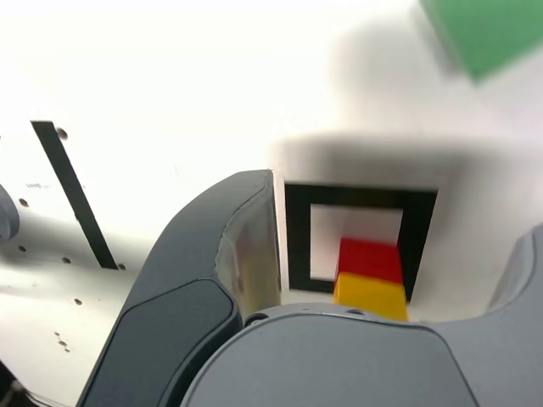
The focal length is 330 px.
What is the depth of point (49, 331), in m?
0.431
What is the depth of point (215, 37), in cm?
18.5
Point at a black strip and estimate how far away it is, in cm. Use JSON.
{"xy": [46, 131], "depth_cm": 24.9}
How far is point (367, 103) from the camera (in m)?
0.187
